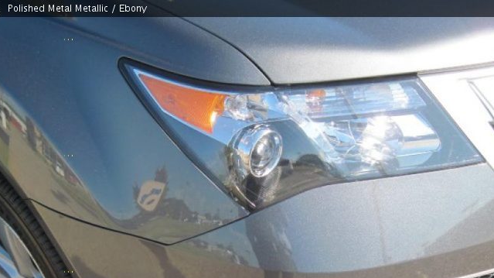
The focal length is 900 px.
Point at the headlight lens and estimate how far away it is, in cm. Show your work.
Position in the image: (305, 133)
Edges: (160, 121), (469, 142)
Size in pixels = √((469 − 160)² + (142 − 121)²) = 310 px
True size ≈ 56.2 cm
Depth = focal length × true size ÷ size in pixels = 900 × 56.2 ÷ 310 = 163.2 cm
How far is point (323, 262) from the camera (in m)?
1.598
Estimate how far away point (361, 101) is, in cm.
165.6
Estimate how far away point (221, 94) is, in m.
1.622
